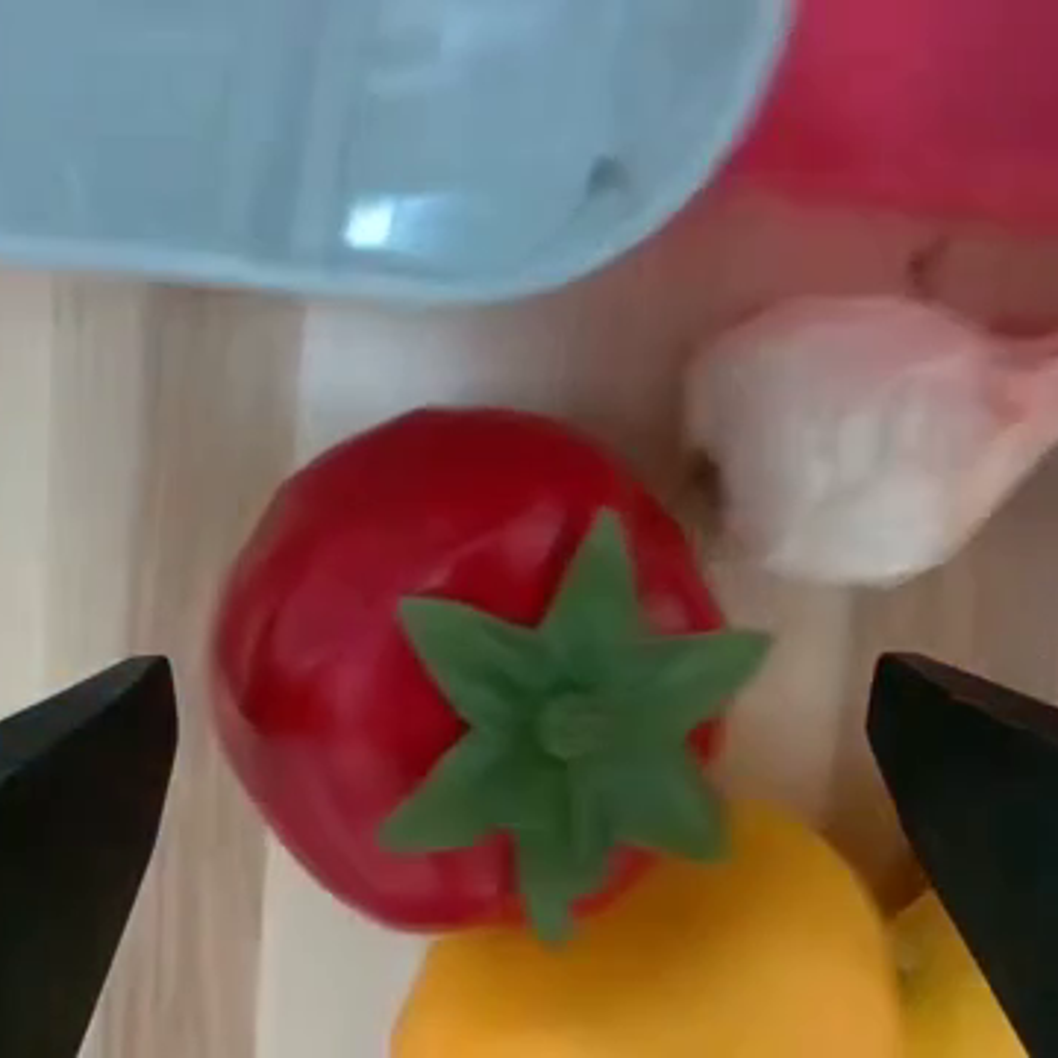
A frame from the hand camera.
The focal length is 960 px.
Input: The yellow lemon seen at column 665, row 956 or the red tomato seen at column 456, row 662, farther from camera?
Output: The yellow lemon
Input: Could you tell me whether the white garlic bulb seen at column 868, row 442 would fit into a gap 9 centimetres wide? (yes/no)
Output: Yes
Input: I want to know how far the white garlic bulb seen at column 868, row 442 is from the camera. In centimetres, please.
Output: About 11.4 centimetres
